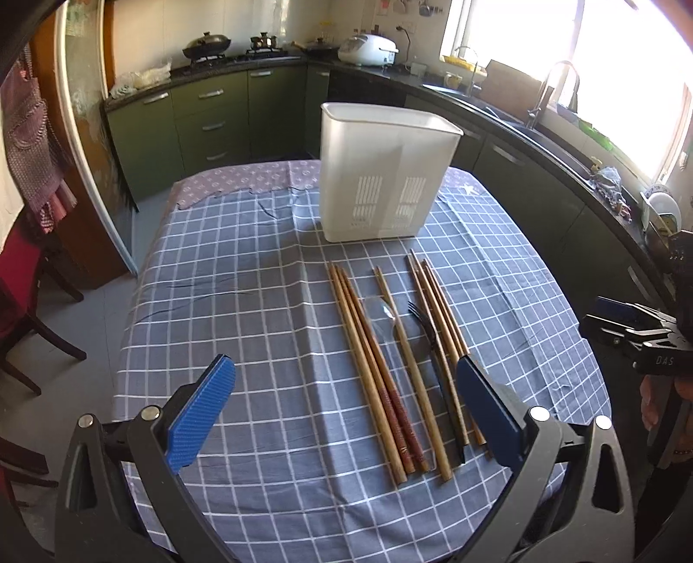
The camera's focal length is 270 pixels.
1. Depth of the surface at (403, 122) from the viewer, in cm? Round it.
26
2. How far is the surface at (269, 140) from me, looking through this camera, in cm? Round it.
160
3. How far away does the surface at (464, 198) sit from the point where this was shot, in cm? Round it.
44
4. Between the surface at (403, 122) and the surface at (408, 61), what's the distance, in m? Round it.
1.58
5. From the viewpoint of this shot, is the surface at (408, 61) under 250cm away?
yes
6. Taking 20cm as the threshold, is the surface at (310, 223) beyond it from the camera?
yes
